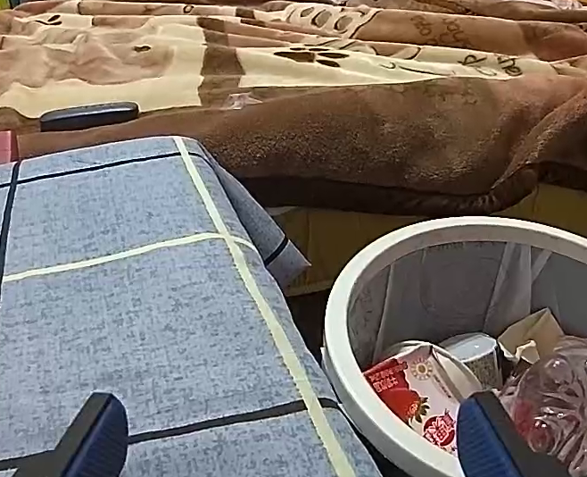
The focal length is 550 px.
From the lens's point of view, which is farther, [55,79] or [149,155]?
[55,79]

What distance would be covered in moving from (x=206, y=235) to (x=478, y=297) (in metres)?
0.203

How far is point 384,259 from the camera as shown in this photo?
1.142 ft

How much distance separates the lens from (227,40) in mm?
1083

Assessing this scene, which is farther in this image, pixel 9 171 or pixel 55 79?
pixel 55 79

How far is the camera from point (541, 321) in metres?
0.382

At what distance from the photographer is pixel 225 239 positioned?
1.183 ft

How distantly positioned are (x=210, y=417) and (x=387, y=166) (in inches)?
20.32

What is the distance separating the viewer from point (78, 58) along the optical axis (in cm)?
97.0

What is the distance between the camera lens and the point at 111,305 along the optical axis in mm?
306

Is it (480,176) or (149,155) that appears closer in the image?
(149,155)

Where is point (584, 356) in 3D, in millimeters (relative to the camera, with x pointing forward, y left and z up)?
(198, -119, -47)

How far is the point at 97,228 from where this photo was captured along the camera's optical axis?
0.378 m

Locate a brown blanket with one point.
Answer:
(253, 86)

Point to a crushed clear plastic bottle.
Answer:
(582, 407)

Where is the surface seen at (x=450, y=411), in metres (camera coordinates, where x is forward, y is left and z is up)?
(0.285, -0.087, -0.095)

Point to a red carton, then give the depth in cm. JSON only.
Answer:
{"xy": [412, 390], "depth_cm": 29.2}

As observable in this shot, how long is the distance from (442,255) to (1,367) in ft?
0.957

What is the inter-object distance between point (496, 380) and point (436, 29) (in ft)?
3.090

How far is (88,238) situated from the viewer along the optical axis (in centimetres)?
36.6
